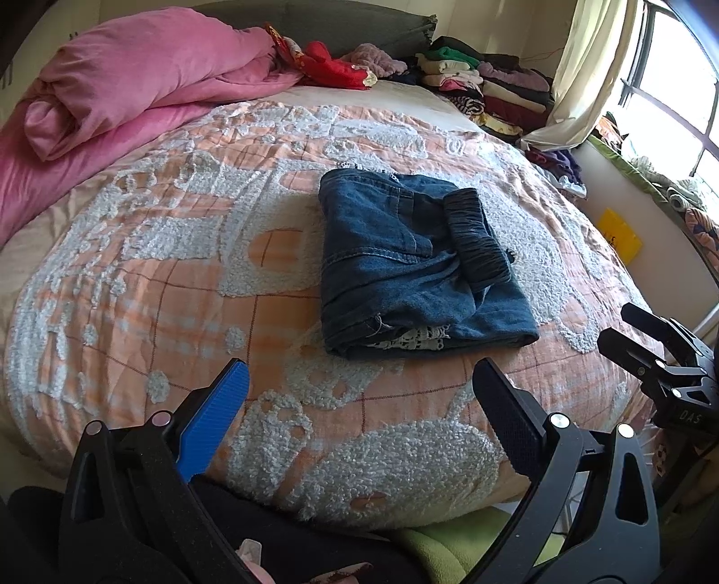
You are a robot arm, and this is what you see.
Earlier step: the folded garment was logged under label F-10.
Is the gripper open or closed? It is open
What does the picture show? A folded blue denim garment lies on a bed with a peach and white patterned cover, with a pink blanket and stacks of folded clothes behind it and black gripper jaws in front.
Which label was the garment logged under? The garment was logged under label F-10.
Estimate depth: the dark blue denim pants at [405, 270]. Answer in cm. 16.9 centimetres
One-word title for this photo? Laundry
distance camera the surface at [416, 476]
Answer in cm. 15.7 centimetres
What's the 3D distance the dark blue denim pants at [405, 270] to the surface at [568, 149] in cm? 186.5 centimetres
